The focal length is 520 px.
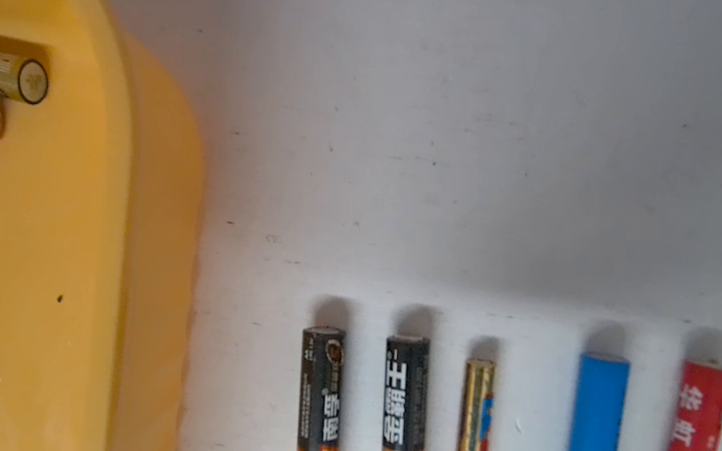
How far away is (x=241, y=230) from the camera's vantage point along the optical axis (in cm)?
17.3

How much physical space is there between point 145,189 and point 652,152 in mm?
141

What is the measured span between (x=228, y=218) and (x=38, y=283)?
0.07m

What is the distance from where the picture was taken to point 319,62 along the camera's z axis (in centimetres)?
17.2

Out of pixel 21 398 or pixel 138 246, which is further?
pixel 21 398

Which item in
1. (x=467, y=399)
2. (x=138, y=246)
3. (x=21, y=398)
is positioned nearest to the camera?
(x=138, y=246)

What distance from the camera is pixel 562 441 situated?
159mm

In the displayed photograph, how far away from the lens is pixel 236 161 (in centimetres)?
17.4

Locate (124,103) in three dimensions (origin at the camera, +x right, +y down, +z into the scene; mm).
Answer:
(-48, -22, 109)

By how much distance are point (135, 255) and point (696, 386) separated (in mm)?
152

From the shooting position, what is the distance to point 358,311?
0.17 m

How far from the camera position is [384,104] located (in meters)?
0.17

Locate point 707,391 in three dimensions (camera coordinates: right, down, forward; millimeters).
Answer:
(98, 44, 144)

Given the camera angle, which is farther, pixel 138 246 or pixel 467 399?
pixel 467 399

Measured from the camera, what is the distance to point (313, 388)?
0.15m

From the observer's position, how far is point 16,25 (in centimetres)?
18.0

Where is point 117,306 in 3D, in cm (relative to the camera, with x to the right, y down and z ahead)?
(-5.2, 1.6, 10.8)

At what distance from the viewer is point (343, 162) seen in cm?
17.0

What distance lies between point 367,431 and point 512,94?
109 millimetres

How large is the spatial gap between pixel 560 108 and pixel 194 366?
14.0cm

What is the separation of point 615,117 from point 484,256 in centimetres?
5.3

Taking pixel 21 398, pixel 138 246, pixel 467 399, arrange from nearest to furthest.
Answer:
1. pixel 138 246
2. pixel 467 399
3. pixel 21 398

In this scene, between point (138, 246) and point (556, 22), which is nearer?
point (138, 246)
